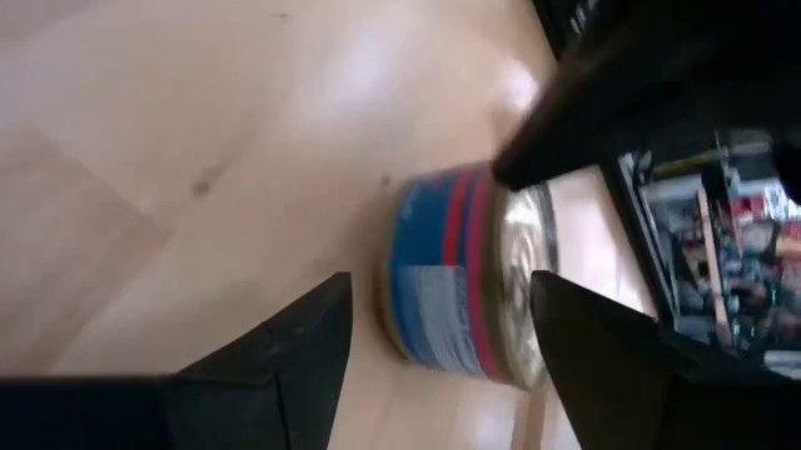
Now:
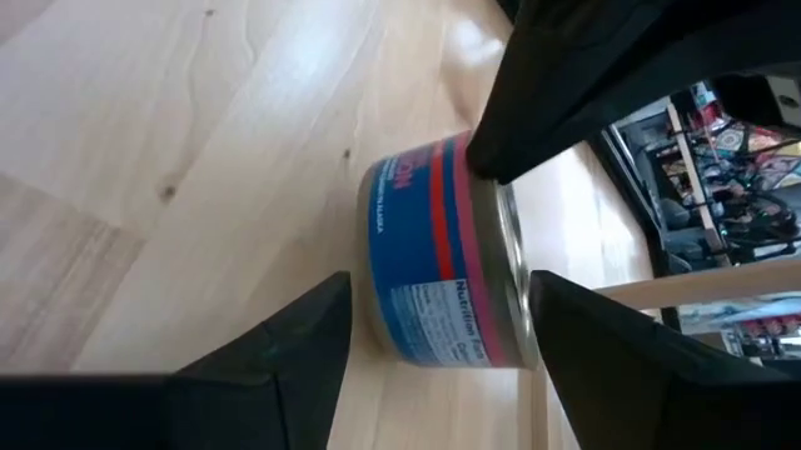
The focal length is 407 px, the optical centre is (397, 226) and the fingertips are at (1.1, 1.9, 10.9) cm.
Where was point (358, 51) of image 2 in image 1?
[416, 79]
